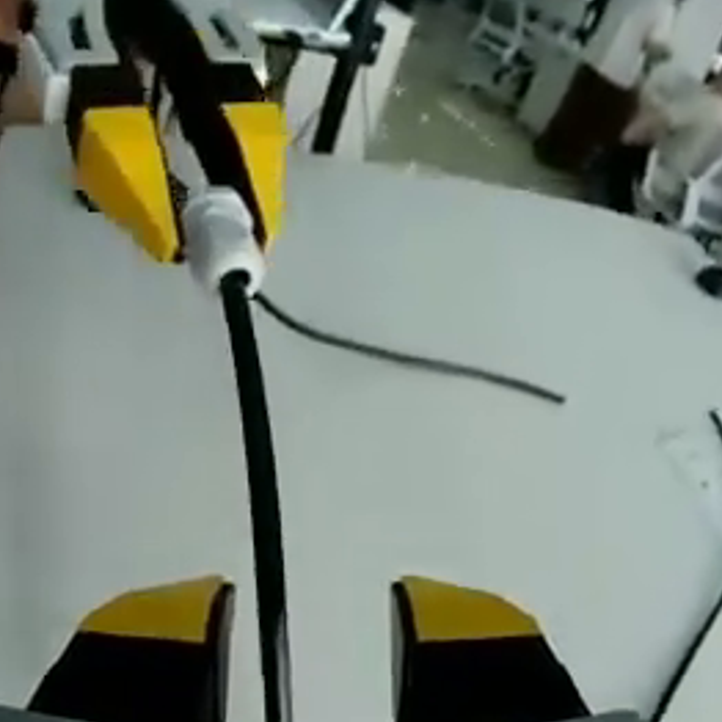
i need the depth for the gland
(Unit: metres) Just the number.
Answer:
0.149
What's the grasp width for the gland (metres)? Just the number.
Answer:
0.019
